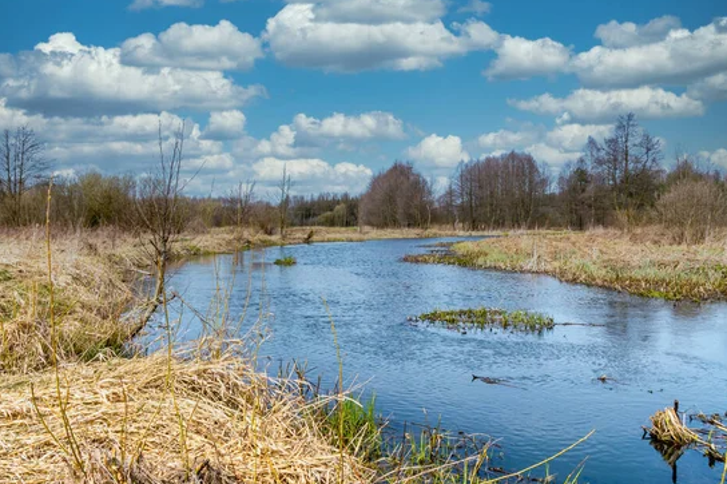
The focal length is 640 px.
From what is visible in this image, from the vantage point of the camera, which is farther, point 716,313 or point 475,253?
point 475,253

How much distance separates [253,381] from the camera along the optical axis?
4762mm

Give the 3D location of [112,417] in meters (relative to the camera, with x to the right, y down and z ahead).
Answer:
(-1.50, 1.05, 3.80)

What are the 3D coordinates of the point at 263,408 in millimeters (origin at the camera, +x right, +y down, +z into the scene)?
(-734, 1227, 4686)

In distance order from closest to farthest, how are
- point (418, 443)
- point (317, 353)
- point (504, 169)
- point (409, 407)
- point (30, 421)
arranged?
point (30, 421)
point (418, 443)
point (409, 407)
point (317, 353)
point (504, 169)

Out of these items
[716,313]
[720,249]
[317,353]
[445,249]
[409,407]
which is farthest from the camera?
[445,249]

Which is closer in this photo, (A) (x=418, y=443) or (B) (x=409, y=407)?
(A) (x=418, y=443)

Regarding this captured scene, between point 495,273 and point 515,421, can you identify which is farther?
point 495,273

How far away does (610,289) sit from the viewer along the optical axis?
735 inches

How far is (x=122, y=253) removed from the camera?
75.3 ft

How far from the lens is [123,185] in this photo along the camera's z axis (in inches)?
1334

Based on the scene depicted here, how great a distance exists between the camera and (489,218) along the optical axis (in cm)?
6572

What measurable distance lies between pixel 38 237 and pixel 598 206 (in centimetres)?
4995

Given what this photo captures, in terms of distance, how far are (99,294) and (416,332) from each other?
5.82m

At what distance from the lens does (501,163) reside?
230ft

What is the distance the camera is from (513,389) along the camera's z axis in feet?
27.4

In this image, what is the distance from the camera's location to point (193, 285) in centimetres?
1834

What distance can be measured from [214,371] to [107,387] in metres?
0.80

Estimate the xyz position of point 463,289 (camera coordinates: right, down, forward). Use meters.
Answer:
(2.91, 1.39, 18.64)

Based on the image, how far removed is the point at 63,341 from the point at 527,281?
52.0ft

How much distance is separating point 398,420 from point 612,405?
9.18 ft

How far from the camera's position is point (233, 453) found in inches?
141

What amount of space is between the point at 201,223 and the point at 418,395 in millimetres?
31933
